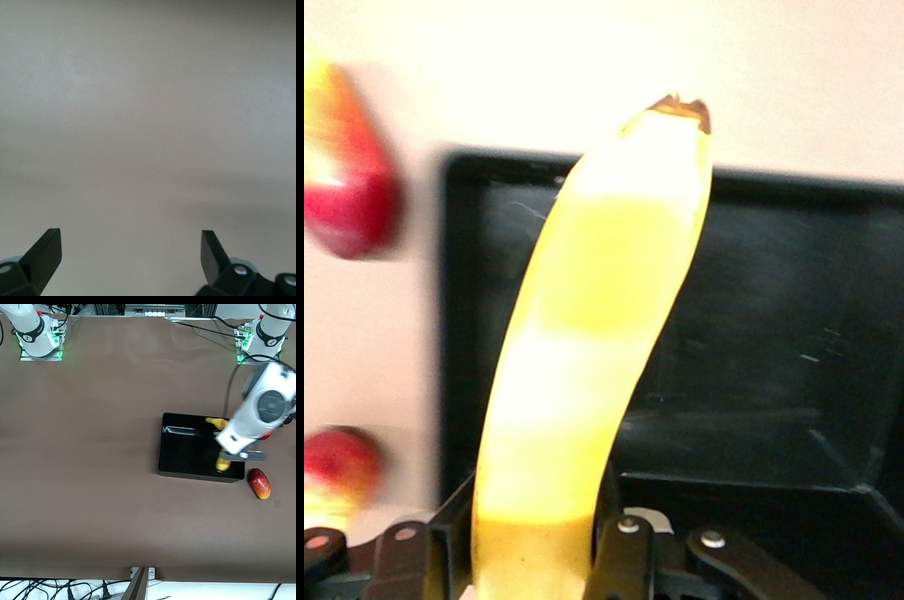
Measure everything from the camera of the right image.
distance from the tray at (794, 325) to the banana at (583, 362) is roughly 275 mm
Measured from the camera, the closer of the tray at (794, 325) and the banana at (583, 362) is the banana.
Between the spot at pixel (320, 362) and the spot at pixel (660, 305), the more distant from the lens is the spot at pixel (320, 362).
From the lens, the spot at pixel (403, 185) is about 309 mm away.
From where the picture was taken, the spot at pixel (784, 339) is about 350 mm away.
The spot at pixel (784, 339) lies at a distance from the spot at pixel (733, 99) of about 166 mm.
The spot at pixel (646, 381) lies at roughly 354 mm from the camera.
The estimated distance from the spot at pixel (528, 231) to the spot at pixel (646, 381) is 136 mm.
